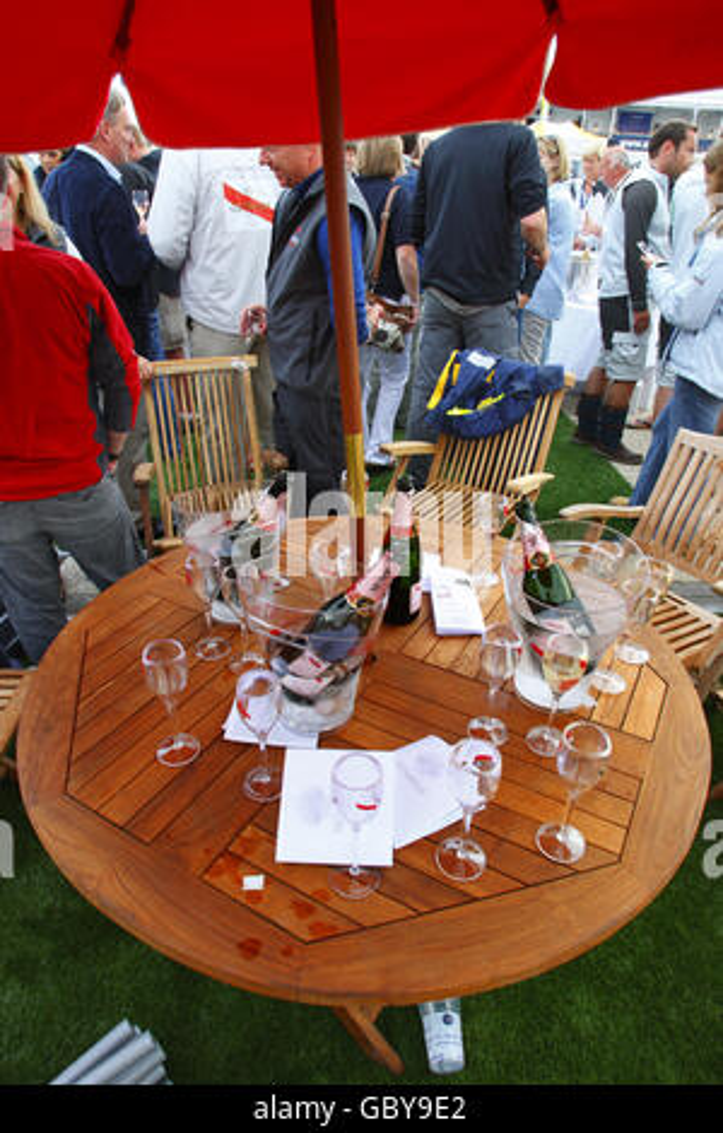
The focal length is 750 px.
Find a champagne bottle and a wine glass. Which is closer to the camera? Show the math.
Champagne bottle: pixel (403, 558), depth ≈ 150.7 cm
Wine glass: pixel (471, 799), depth ≈ 106.5 cm
Comparison: 106.5 < 150.7
Closer: wine glass
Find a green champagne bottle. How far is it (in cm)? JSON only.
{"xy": [333, 635], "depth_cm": 118.4}
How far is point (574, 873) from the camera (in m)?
1.058
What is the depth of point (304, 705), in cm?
126.3
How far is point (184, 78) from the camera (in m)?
1.494
